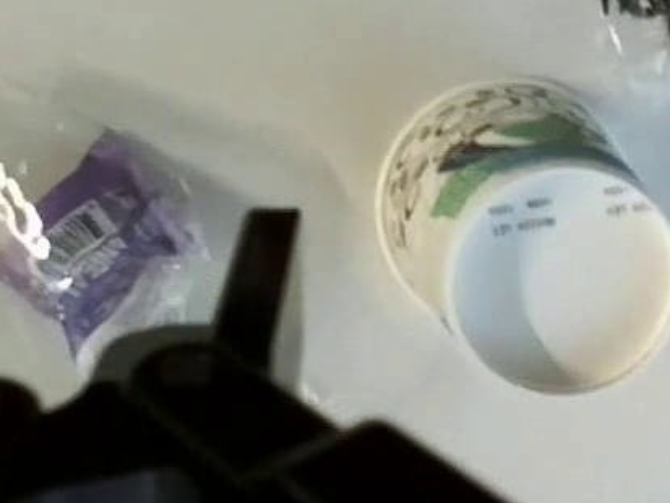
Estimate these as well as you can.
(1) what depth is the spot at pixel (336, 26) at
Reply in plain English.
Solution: As far as I can tell, the spot at pixel (336, 26) is 39.7 cm from the camera.
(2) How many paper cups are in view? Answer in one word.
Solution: One
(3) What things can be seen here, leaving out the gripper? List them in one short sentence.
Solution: There is a patterned paper cup, a purple and clear plastic wrapper, and part of something dark at the top right corner, all on a pale surface.
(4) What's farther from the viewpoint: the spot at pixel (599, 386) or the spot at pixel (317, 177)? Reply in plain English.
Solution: In this photo, of the spot at pixel (599, 386) and the spot at pixel (317, 177), the more distant one is the spot at pixel (317, 177).
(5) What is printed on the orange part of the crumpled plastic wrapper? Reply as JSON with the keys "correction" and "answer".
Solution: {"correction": "The wrapper is purple, not orange.", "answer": "A barcode and some pale lettering"}
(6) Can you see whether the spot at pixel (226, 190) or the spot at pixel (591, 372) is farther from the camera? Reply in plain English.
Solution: In terms of distance to the camera, between the spot at pixel (226, 190) and the spot at pixel (591, 372) the larger belongs to the spot at pixel (226, 190).
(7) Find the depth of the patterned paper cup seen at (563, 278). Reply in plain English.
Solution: The distance between the lens and the patterned paper cup seen at (563, 278) is 30.4 cm.
